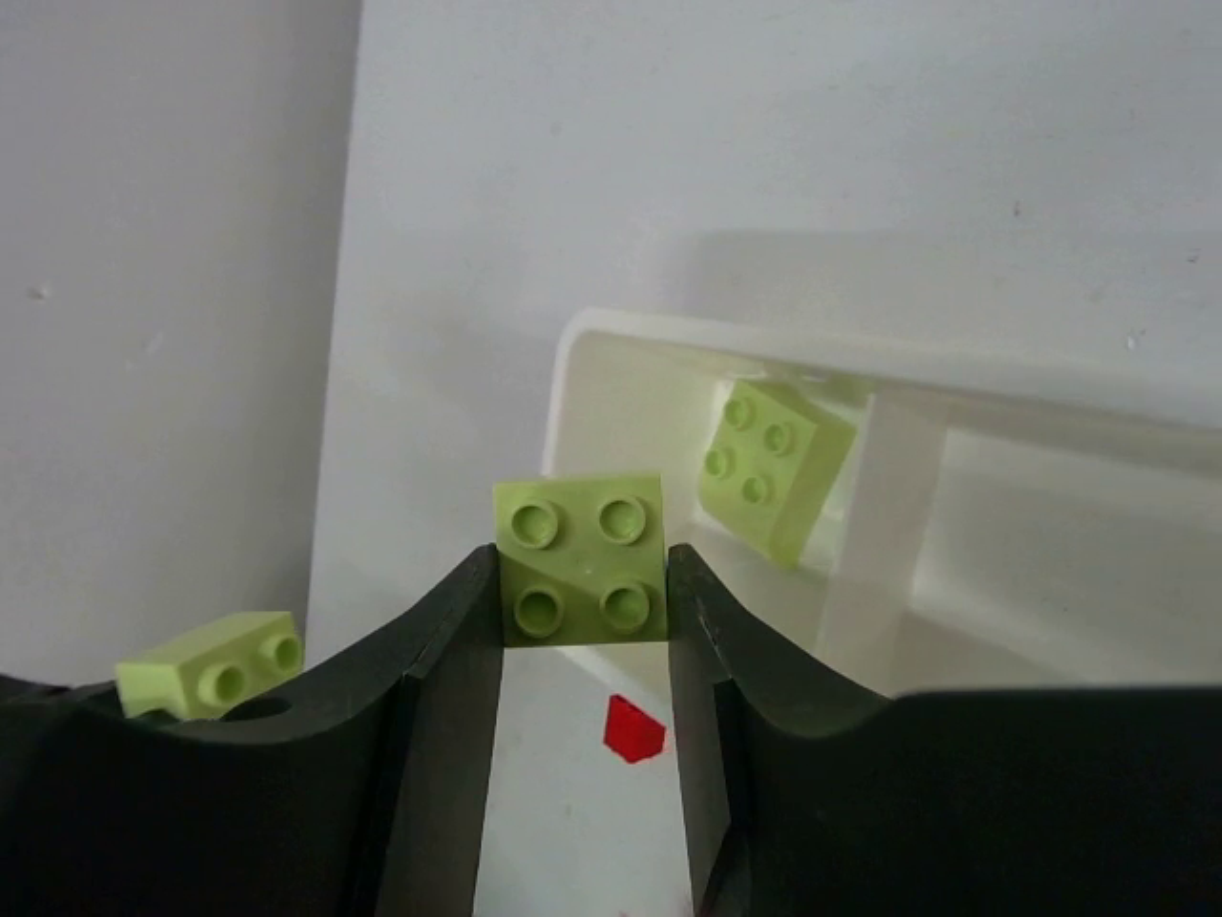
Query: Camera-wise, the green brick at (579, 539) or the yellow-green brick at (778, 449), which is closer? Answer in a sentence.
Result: The green brick is nearer.
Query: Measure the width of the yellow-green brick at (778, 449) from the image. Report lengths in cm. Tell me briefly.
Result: roughly 3.5 centimetres
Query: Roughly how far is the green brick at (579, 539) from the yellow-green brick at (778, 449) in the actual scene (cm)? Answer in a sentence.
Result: It comes to 7.9 centimetres.
